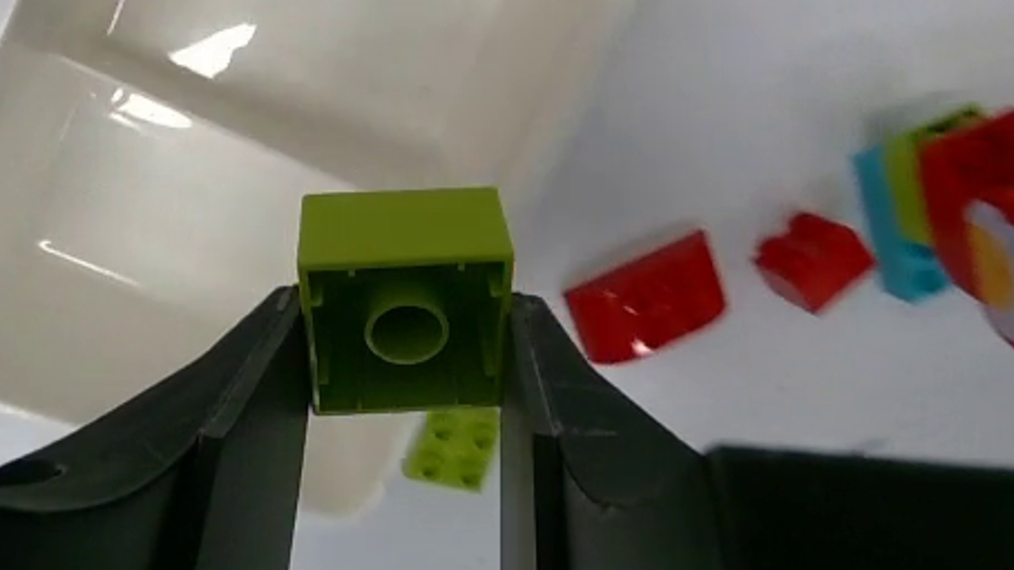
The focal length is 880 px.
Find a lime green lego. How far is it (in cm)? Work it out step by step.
Position in the image: (405, 273)
Opposite edges: (402, 193), (411, 410)
Apparent span = √((411 - 402)² + (410 - 193)²) = 217 px
Real span ≈ 3.6 cm
Distance = focal length × real span / apparent span = 880 × 3.6 / 217 = 14.6 cm
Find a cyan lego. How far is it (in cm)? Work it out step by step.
Position in the image: (910, 273)
Opposite edges: (853, 160), (923, 298)
Apparent span = √((923 - 853)² + (298 - 160)²) = 155 px
Real span ≈ 6.2 cm
Distance = focal length × real span / apparent span = 880 × 6.2 / 155 = 35.2 cm
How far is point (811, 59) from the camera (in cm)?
34.5
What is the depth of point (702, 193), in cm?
34.9
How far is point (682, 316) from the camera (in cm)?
33.9
